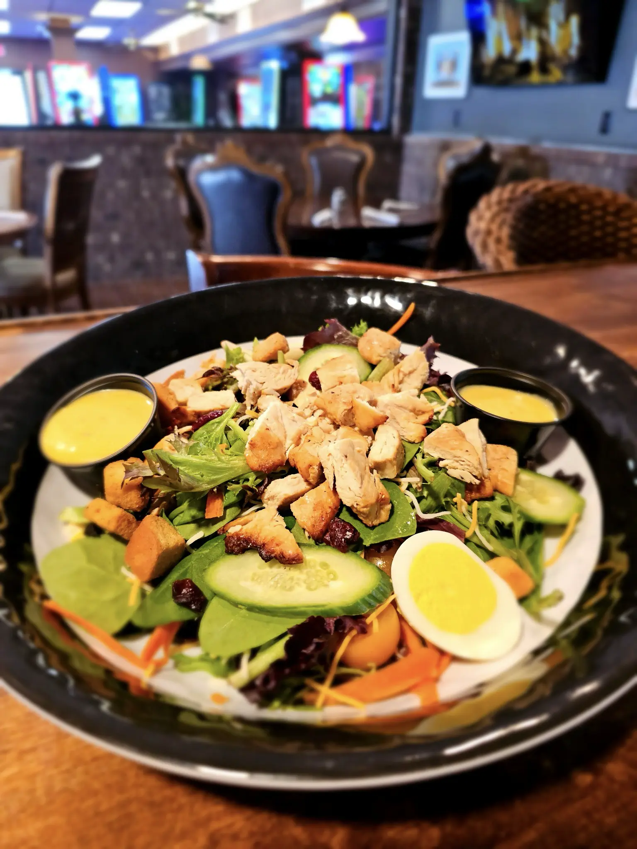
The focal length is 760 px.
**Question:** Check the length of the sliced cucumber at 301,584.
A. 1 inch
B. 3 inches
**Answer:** B. 3 inches

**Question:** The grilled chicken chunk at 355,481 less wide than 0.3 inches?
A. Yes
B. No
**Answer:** B. No

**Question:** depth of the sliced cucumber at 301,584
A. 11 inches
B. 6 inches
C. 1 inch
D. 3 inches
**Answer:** A. 11 inches

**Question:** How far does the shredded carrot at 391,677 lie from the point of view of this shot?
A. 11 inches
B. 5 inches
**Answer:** A. 11 inches

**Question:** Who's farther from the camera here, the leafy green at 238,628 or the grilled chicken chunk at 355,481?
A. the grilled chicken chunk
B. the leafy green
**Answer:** A. the grilled chicken chunk

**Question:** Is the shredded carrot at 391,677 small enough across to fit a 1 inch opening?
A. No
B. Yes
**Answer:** B. Yes

